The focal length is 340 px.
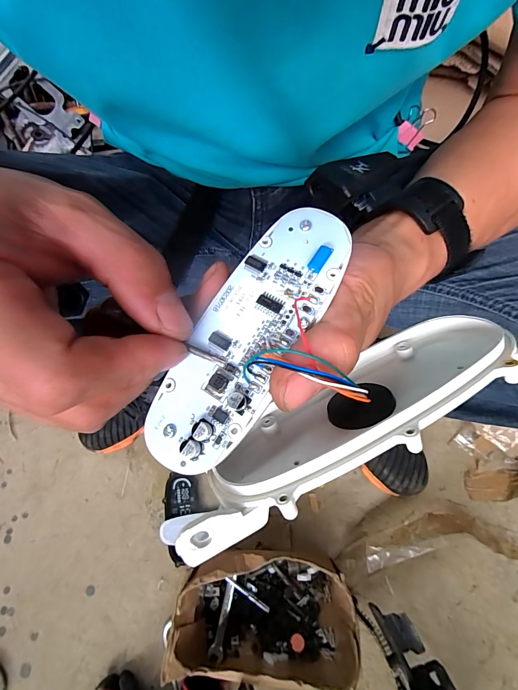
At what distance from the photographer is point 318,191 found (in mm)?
223

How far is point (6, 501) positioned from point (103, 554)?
0.190 metres

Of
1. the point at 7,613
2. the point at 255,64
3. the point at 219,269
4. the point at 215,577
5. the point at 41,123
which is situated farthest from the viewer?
the point at 41,123

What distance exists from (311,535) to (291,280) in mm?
510

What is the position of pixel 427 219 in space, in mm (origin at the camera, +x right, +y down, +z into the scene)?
(96, -72, 198)

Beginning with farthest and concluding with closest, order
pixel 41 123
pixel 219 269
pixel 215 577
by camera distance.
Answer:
pixel 41 123
pixel 215 577
pixel 219 269

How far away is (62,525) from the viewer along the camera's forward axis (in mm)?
540

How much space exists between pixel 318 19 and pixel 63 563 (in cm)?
69.5

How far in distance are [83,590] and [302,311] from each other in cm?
60.4

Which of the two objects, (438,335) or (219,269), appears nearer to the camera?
(219,269)

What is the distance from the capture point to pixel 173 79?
0.197 metres

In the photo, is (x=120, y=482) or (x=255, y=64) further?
(x=120, y=482)

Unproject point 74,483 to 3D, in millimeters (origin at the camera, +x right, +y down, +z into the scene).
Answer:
(-312, 232, 563)

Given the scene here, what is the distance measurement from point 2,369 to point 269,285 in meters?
0.091

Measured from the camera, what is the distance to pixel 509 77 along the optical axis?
23.7cm

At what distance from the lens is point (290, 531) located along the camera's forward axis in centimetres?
53.3

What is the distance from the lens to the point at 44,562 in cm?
51.9

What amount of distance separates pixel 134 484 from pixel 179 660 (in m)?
0.241

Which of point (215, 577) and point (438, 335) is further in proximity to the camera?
point (215, 577)

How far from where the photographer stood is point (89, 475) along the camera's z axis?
0.568 meters

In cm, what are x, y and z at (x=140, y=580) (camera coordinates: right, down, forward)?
(-18.1, 35.5, 51.0)

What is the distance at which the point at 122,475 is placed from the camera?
22.36 inches

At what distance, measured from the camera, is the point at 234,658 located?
1.554 ft
